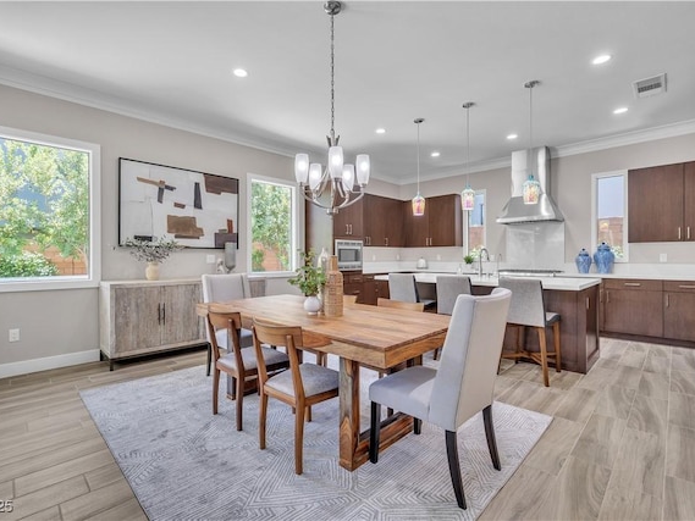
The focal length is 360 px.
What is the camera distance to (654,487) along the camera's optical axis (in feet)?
5.91

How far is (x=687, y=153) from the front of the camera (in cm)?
477

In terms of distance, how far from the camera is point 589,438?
2.28 meters

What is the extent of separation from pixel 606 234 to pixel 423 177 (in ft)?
10.7

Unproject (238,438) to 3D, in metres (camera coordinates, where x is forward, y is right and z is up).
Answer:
(2.20, -0.68, -1.11)

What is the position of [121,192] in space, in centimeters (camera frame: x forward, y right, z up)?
(381, -247, 75)

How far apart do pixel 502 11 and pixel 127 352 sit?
4.31 m

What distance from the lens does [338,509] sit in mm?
1612

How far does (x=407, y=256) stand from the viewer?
25.2 ft

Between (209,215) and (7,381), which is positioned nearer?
(7,381)

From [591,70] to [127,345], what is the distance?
201 inches

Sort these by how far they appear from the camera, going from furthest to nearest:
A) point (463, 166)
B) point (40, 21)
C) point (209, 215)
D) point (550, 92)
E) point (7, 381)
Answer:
point (463, 166)
point (209, 215)
point (550, 92)
point (7, 381)
point (40, 21)

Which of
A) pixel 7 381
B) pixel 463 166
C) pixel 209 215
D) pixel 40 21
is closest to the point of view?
pixel 40 21

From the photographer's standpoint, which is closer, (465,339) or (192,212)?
(465,339)

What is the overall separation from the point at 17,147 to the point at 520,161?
6.32 metres

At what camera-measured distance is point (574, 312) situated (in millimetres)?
3493

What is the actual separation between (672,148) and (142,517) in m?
6.66

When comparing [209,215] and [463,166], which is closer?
[209,215]

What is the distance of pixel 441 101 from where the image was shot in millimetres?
3964

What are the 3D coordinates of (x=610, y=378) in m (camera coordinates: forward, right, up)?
(3.35, 2.39, -1.08)

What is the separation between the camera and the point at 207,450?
2061 mm

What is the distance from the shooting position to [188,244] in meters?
4.36

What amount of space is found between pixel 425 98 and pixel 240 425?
3565 millimetres
